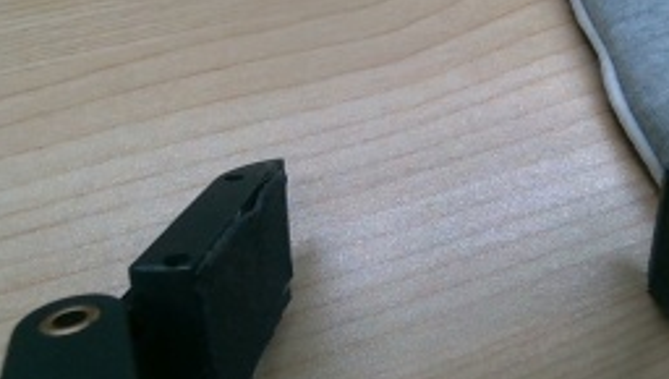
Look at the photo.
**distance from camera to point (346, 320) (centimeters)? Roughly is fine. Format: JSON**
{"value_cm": 10}

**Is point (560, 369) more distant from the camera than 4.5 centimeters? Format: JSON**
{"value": true}

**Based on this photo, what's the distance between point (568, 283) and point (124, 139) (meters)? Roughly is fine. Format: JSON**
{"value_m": 0.10}

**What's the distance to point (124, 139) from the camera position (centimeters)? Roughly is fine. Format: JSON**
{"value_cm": 13}

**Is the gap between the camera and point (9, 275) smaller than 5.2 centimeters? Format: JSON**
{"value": false}

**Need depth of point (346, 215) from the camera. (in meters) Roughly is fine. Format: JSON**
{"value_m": 0.11}

